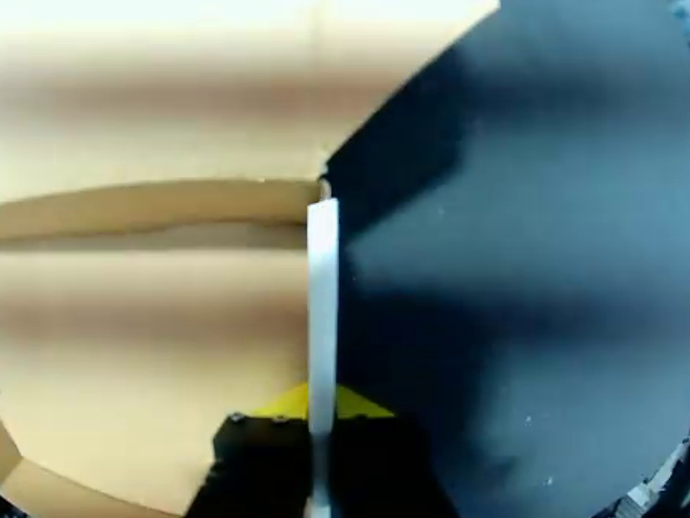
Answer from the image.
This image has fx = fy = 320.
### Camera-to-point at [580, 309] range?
Roughly 114mm.

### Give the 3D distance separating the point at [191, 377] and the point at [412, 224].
Roughly 98mm.

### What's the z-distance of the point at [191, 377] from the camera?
Roughly 104mm.

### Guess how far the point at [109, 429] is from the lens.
Roughly 97mm.

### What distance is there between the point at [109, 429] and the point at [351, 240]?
Roughly 134mm.

